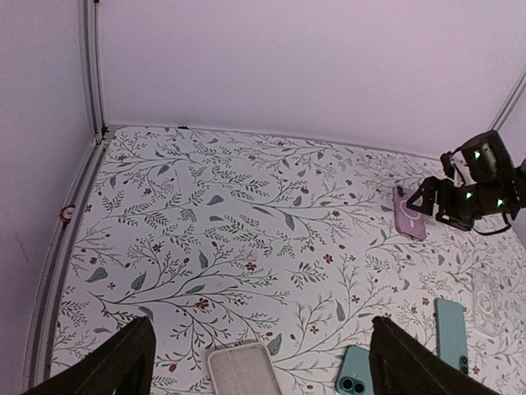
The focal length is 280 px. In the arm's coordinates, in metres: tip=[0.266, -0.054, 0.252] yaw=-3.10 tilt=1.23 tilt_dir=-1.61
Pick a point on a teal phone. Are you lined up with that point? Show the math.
Teal phone: at (353, 380)
Going straight down, the gripper lands at: (214, 387)
Gap right in the image ≈ 0.176 m
Gap up in the image ≈ 0.005 m
Image right, in the arm's axes = (cos(yaw), sin(yaw)) = (cos(-3.10), sin(-3.10)) = (-0.999, -0.042)
Image up, in the arm's axes = (-sin(yaw), cos(yaw)) = (0.042, -0.999)
Move = gap right * image right + gap up * image up = 0.176 * (-0.999, -0.042) + 0.005 * (0.042, -0.999) = (-0.176, -0.012) m
Goal = tip + move = (0.266, -0.054) + (-0.176, -0.012) = (0.090, -0.066) m
Length of the move = sqrt((-0.176)^2 + (-0.012)^2) = 0.176 m
Lined up (within 0.02 m)? 0.176 >= 0.02, so no
